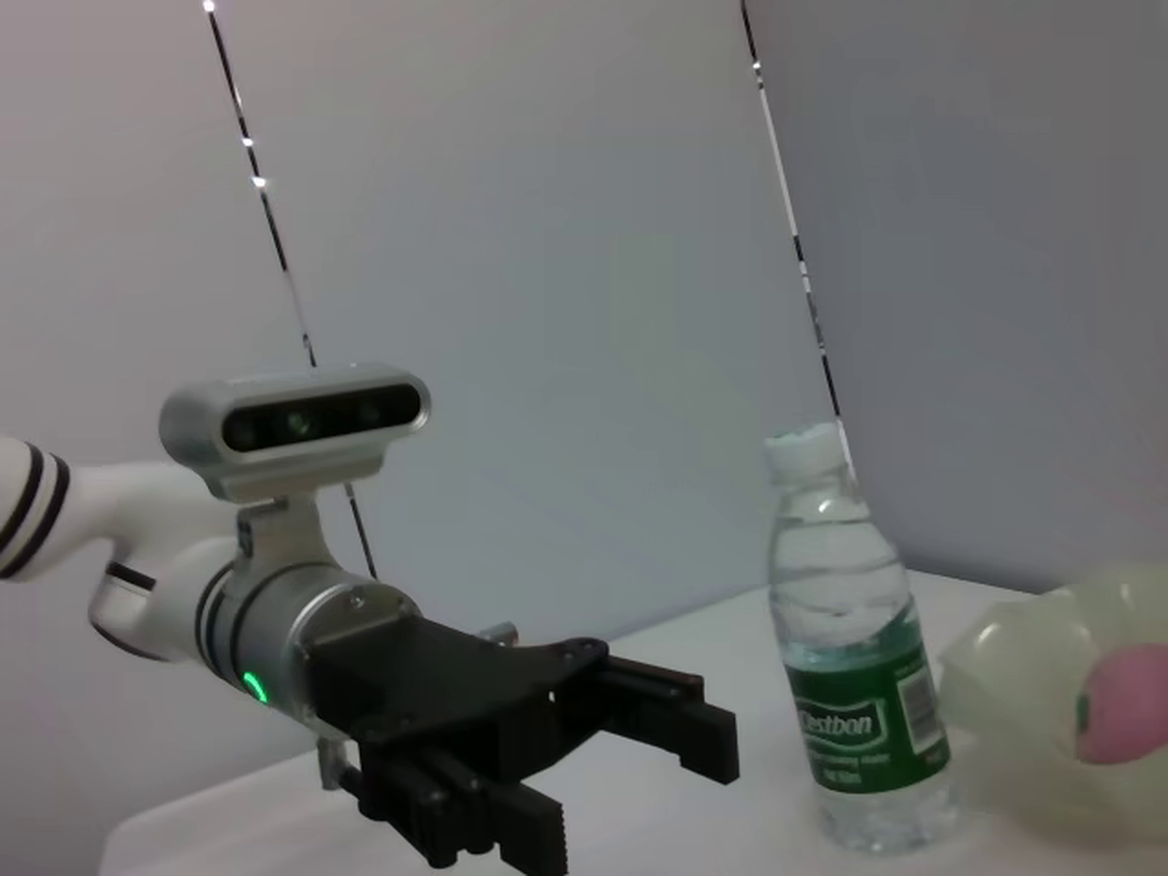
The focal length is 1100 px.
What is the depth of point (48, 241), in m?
0.76
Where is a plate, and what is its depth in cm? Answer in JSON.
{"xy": [1041, 687], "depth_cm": 52.0}
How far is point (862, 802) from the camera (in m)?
0.46
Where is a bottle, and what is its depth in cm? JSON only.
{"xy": [853, 676], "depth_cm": 44.9}
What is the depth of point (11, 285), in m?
0.75
